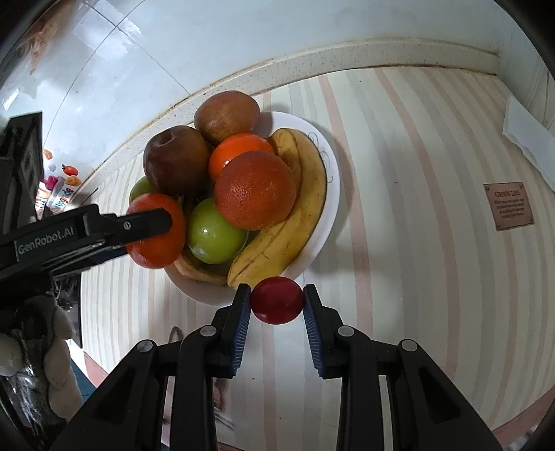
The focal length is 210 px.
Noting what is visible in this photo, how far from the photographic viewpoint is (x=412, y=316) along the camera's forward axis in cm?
13.9

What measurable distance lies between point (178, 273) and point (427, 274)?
9.08 inches

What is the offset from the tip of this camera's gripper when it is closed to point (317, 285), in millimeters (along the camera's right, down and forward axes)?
(34, 6, 48)

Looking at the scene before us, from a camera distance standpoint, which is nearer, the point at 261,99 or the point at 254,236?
the point at 254,236

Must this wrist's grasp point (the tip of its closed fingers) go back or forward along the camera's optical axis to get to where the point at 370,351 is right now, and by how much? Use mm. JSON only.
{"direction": "back", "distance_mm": 70}

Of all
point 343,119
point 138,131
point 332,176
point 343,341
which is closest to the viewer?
point 343,341

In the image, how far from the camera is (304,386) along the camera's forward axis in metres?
0.155

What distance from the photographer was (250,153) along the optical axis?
0.131 m

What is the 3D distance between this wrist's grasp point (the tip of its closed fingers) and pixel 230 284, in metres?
0.053

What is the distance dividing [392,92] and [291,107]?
134 millimetres

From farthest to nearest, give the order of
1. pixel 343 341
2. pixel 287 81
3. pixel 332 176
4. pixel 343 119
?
pixel 287 81, pixel 343 119, pixel 332 176, pixel 343 341

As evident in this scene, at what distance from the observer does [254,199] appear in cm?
12.5

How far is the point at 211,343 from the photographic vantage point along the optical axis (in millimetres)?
67

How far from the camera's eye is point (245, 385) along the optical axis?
0.571ft

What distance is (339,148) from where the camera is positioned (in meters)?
0.202

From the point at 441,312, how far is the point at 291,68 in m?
0.336

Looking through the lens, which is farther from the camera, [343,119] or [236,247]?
[343,119]

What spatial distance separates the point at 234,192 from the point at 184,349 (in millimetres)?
91

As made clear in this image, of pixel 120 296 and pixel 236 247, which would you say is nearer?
pixel 236 247

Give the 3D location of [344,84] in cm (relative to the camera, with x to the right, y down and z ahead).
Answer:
(9.0, -19.7, 22.0)

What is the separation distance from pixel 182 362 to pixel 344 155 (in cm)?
21.2

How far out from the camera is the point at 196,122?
0.179 meters

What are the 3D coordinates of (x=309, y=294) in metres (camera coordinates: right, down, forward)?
(0.017, 0.029, 0.102)

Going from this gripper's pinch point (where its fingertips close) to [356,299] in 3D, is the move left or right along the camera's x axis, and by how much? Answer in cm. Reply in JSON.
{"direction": "right", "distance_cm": 6.5}

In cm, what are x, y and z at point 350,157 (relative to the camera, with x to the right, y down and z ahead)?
(7.5, -7.8, 19.4)

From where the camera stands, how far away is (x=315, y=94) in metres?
0.232

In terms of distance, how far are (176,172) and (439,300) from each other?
0.241 m
